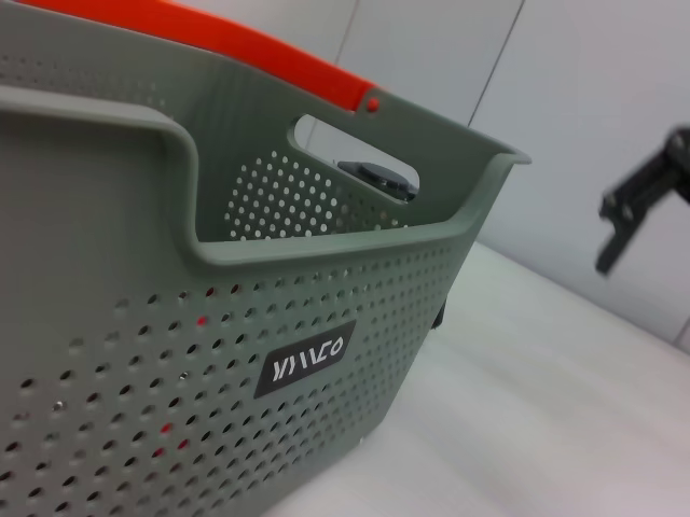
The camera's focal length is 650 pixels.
- What's the distance between the point at 323,313 and the point at 526,60 in cm?
= 74.8
- What's the distance between the point at 429,419 and the point at 234,445 in cm?
= 23.1
- What's the distance between the point at 110,102 and the point at 639,256 in cm?
= 83.4
- Estimate how far from the lens the point at 232,329 is. Use cm.
= 21.2
- How far off is the point at 429,419 from whoever took this picture in cm?
= 45.2
